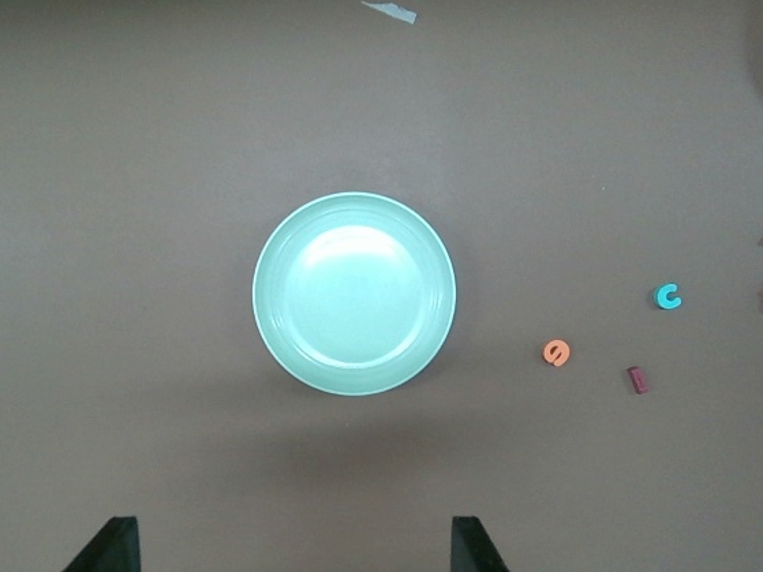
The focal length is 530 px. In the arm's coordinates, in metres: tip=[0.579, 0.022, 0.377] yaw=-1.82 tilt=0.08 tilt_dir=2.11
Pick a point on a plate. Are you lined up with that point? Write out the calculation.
Plate: pixel (355, 284)
Going straight down, the gripper lands at: (342, 334)
Offset right in the image ≈ 0.014 m
Offset up in the image ≈ 0.050 m
Image right, in the arm's axes = (cos(yaw), sin(yaw)) = (cos(-1.82), sin(-1.82)) = (-0.247, -0.969)
Image up, in the arm's axes = (-sin(yaw), cos(yaw)) = (0.969, -0.247)
Move = offset right × image right + offset up × image up = 0.014 × (-0.247, -0.969) + 0.050 × (0.969, -0.247) = (0.045, -0.026) m
Target = tip + move = (0.579, 0.022) + (0.045, -0.026) = (0.624, -0.004) m
Length of the move = √(0.045² + (-0.026)²) = 0.052 m
Lined up (within 0.02 m)? 0.052 ≥ 0.02, so no
